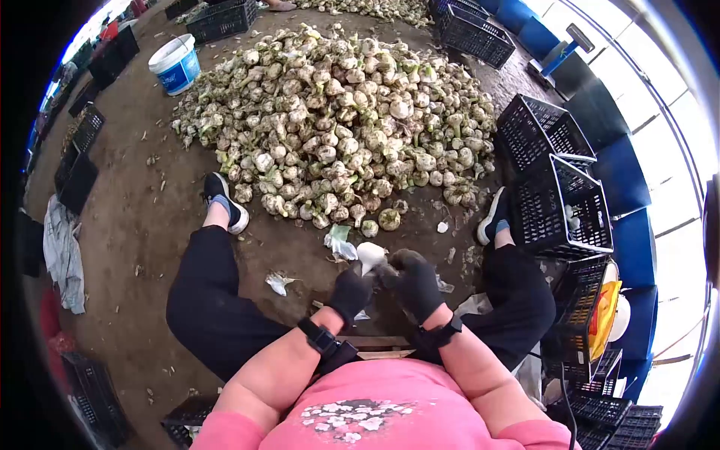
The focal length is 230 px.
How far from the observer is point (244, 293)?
1.971 ft

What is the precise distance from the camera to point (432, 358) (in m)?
0.36

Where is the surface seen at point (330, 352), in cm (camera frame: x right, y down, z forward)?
(-6.5, 19.4, 33.3)

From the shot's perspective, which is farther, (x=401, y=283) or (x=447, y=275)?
(x=447, y=275)

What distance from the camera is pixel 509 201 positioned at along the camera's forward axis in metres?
0.77

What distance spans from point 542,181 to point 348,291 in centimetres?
71.2

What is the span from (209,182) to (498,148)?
3.669 feet

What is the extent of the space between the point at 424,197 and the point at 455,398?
62.1 centimetres

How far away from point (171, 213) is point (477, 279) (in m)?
1.12

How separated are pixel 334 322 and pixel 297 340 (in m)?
0.06

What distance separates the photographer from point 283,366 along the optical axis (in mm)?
270

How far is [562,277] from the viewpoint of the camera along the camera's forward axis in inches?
27.89

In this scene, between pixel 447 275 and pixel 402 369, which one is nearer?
pixel 402 369

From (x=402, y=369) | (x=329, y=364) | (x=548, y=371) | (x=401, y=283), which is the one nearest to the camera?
(x=402, y=369)

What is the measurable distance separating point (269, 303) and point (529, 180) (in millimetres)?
951

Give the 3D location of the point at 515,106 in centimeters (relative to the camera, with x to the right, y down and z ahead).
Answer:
(56.8, -49.7, 67.7)

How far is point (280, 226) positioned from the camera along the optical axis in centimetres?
65.5

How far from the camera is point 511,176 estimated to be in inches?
30.08

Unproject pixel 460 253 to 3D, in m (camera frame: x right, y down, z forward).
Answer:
(0.307, 0.070, 0.745)

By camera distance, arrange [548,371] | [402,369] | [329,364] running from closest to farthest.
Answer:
1. [402,369]
2. [329,364]
3. [548,371]

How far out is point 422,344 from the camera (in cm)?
37.1

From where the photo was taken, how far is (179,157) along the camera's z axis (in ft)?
2.02

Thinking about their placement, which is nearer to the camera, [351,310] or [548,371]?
[351,310]
